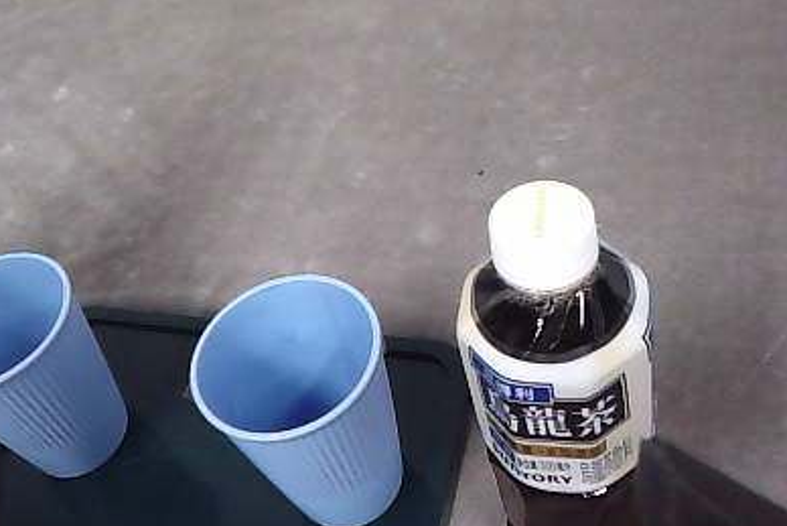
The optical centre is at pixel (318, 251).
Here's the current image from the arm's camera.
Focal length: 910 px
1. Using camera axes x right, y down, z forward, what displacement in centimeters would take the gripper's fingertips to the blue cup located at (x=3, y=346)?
[-16.5, 2.0, 35.3]
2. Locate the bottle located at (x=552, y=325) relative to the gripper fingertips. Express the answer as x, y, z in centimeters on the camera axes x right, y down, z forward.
[6.9, -0.7, 14.9]
